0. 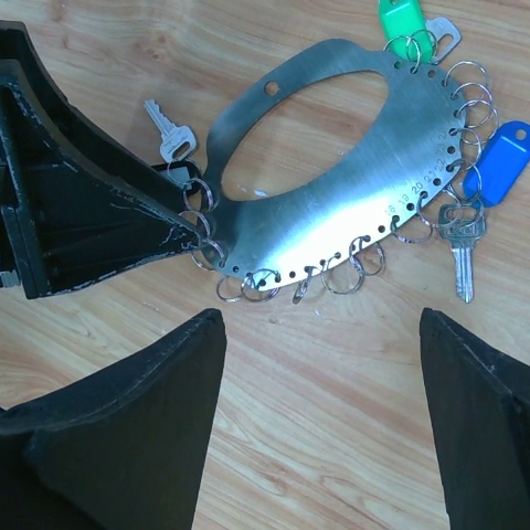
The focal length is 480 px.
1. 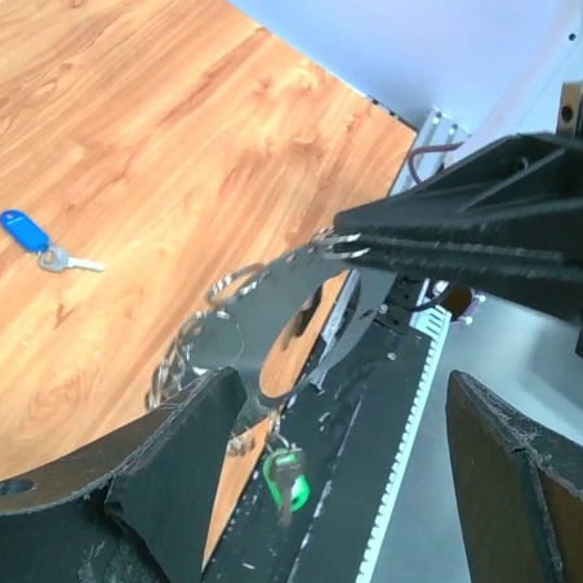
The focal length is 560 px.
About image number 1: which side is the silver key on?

Left.

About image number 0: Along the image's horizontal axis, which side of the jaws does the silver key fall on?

Right.

